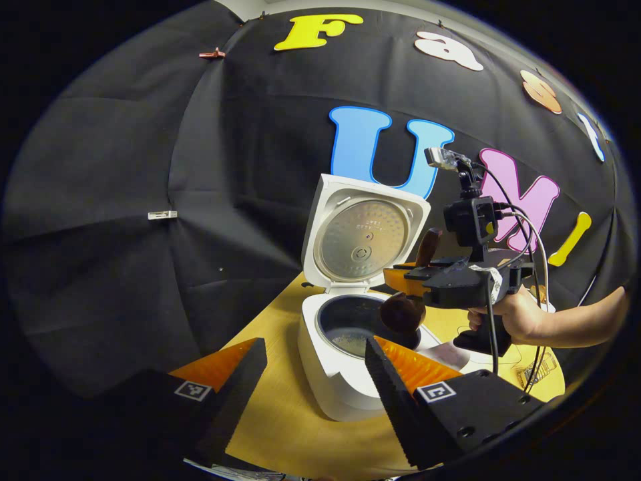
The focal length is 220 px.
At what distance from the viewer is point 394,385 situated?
76 mm

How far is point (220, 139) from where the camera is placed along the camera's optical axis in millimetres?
547

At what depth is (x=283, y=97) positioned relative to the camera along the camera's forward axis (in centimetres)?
47.4

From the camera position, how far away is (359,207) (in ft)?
1.153

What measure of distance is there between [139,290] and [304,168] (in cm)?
63.9

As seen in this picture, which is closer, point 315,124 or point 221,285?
point 315,124

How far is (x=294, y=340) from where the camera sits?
0.424 meters

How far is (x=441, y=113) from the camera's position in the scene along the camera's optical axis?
40.4 centimetres

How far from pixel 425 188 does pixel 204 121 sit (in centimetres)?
68.8

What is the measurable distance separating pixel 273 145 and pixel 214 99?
0.944ft

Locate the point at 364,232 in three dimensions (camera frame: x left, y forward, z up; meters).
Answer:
(-0.081, 0.387, 0.018)

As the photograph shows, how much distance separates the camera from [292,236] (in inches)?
27.34

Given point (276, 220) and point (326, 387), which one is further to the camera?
point (276, 220)

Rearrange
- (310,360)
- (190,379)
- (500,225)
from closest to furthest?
(190,379)
(310,360)
(500,225)

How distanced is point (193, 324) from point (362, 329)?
619 mm

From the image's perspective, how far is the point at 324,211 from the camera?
0.337m

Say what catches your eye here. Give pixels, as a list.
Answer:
- open rice cooker [351, 347]
- bench [285, 421]

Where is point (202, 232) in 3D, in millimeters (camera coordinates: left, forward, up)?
(383, 625, 31)
